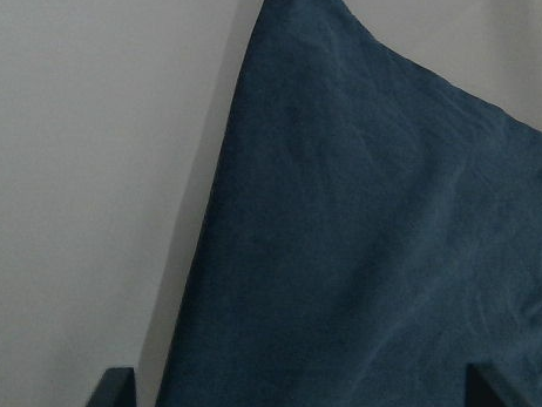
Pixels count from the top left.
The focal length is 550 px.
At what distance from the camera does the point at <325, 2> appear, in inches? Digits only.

13.8

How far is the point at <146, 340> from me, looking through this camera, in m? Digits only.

0.260

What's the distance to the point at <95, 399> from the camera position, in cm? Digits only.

12.4

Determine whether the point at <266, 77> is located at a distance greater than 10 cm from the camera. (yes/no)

yes

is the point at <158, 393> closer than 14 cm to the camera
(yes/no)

no

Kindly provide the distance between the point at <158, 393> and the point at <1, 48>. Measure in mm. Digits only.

177

